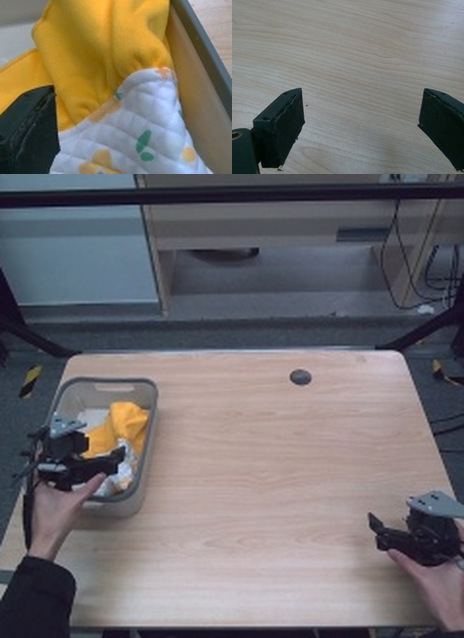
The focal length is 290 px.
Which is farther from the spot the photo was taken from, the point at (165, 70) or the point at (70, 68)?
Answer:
the point at (70, 68)
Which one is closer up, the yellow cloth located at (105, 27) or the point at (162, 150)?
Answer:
the point at (162, 150)
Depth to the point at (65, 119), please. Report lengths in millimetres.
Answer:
182 mm
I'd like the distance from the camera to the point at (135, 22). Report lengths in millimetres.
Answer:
146 mm
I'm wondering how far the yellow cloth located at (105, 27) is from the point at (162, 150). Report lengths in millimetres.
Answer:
68 mm
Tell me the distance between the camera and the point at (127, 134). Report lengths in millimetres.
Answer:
149 mm
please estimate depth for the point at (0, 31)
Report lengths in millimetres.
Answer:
275 mm
